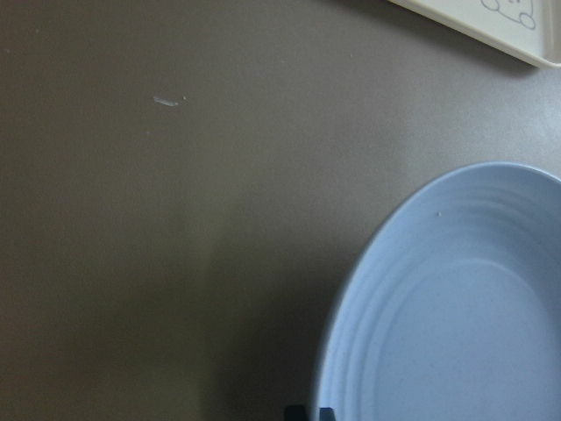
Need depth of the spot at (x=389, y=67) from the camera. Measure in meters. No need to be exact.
0.25 m.

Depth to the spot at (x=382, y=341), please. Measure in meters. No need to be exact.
0.18 m.

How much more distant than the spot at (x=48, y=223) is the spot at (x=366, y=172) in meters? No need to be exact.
0.07 m.

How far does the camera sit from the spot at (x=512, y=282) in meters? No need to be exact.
0.22 m.

